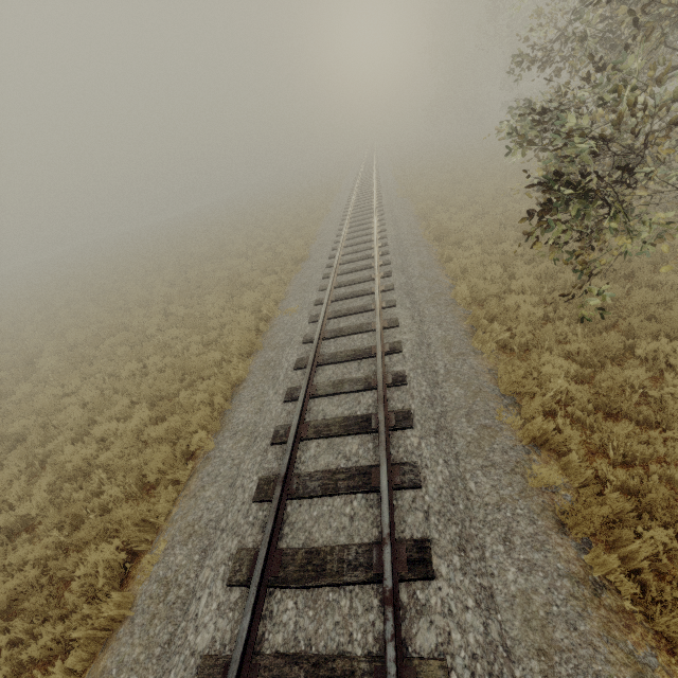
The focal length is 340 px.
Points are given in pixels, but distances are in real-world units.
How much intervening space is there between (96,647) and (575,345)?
8808mm

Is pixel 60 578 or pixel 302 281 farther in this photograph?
pixel 302 281

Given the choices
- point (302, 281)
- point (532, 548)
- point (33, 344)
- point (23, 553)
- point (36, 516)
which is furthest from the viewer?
point (33, 344)

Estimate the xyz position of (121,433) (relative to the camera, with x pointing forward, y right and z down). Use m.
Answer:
(8.32, -5.34, 2.33)

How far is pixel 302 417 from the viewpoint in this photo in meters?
6.26

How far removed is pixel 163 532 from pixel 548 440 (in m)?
6.12

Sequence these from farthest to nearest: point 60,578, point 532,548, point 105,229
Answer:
point 105,229
point 60,578
point 532,548

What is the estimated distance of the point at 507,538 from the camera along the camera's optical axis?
396 centimetres

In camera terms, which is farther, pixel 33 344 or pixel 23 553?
pixel 33 344

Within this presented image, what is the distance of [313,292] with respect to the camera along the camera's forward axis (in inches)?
453

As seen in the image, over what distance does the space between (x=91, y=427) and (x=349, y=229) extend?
13.7m

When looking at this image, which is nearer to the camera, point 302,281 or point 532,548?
point 532,548

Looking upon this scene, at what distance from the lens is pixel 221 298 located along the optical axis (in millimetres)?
13938

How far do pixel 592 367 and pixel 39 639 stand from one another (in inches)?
378

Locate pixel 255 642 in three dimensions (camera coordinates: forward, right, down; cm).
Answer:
(361, -88, 323)

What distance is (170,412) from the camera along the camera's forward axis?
27.2 feet

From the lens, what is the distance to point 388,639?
10.4 ft

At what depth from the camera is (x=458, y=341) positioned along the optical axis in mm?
7387

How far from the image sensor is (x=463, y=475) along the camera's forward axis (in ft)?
15.6
